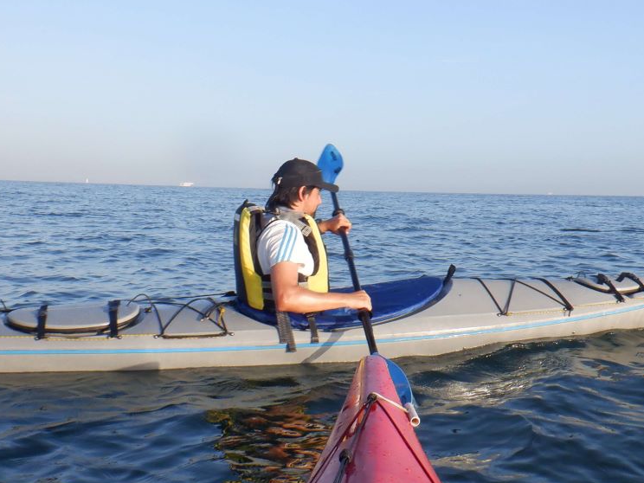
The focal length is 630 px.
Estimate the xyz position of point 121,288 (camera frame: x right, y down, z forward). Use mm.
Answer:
(-3108, 722, 10366)

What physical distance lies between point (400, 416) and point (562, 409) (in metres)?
2.36

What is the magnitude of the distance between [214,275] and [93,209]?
23803 millimetres

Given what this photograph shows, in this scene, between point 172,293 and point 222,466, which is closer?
point 222,466

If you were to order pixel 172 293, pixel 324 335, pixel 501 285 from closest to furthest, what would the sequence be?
pixel 324 335 → pixel 501 285 → pixel 172 293

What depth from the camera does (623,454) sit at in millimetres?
3987

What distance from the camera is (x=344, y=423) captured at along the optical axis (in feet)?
10.2

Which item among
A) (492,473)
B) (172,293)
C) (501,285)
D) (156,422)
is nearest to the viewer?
(492,473)

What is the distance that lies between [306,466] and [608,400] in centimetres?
263

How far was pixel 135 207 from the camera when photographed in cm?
3980

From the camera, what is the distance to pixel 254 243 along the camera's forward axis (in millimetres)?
5590

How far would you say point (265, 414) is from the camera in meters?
4.90

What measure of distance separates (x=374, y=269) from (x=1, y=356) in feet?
25.4

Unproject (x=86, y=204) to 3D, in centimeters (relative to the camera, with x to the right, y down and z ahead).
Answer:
(-1390, -227, 3922)

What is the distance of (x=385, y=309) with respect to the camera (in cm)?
621

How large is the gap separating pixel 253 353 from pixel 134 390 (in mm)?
1024

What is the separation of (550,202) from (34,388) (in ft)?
206

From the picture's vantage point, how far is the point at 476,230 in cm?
2302

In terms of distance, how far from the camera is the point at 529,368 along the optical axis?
19.1 ft

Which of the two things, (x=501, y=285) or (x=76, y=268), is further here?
(x=76, y=268)

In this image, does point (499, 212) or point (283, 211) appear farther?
point (499, 212)

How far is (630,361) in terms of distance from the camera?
5.95m

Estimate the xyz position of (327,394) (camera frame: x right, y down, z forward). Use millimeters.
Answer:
(62, 1249, 5269)
